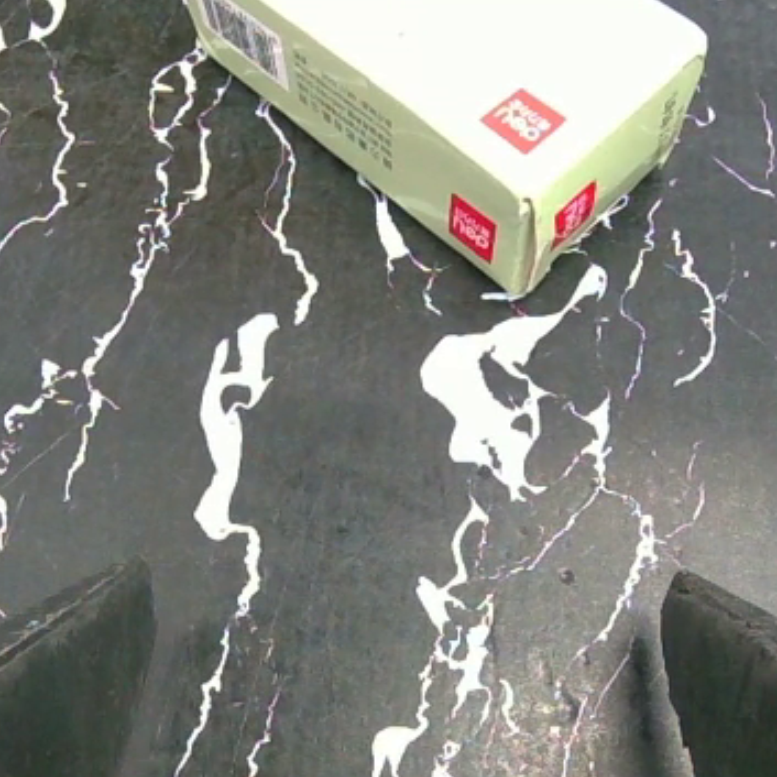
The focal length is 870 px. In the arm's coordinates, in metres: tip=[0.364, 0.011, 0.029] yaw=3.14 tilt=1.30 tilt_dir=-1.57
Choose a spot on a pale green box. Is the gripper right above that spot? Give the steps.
Pale green box: at (443, 75)
Where the gripper would land: (399, 613)
Offset right in the image ≈ 0.010 m
Offset up in the image ≈ 0.099 m
Image right, in the arm's axes = (cos(yaw), sin(yaw)) = (cos(3.14), sin(3.14)) = (-1.000, 0.002)
Image up, in the arm's axes = (-sin(yaw), cos(yaw)) = (-0.002, -1.000)
Move = offset right × image right + offset up × image up = 0.010 × (-1.000, 0.002) + 0.099 × (-0.002, -1.000) = (-0.010, -0.099) m
Target = tip + move = (0.364, 0.011) + (-0.010, -0.099) = (0.354, -0.088) m
Distance to move = √((-0.010)² + (-0.099)²) = 0.100 m
Lined up (within 0.02 m)? 0.100 ≥ 0.02, so no
